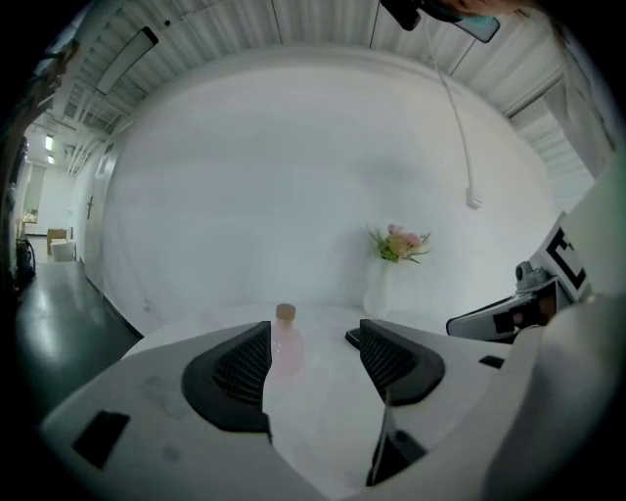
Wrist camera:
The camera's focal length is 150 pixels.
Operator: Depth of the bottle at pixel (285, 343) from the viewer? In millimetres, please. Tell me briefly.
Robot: Somewhere near 201 millimetres.
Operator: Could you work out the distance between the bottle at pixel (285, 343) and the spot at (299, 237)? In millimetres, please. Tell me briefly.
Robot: ~394 millimetres
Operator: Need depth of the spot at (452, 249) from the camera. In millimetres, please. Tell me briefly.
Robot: 510 millimetres from the camera.
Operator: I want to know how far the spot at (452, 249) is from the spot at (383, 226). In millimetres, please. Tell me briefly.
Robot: That's roughly 349 millimetres.
